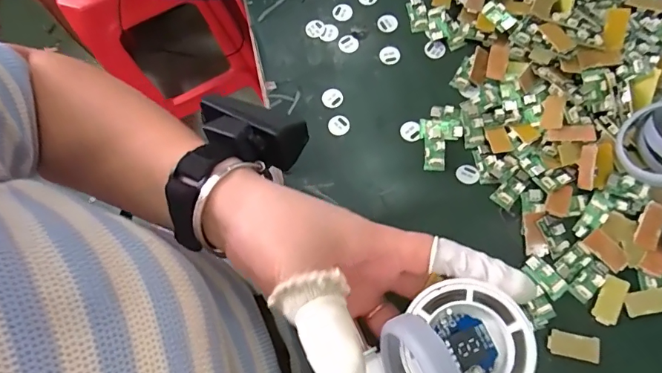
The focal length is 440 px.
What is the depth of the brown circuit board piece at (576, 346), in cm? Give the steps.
Edge pixels: (547, 340), (600, 351)
Real span: about 3.6 cm
Span in pixels = sqrt((600 - 547)^2 + (351 - 340)^2) = 54 px
Distance from the camera = focal length * real span / span in pixels = 440 * 3.6 / 54 = 29.3 cm
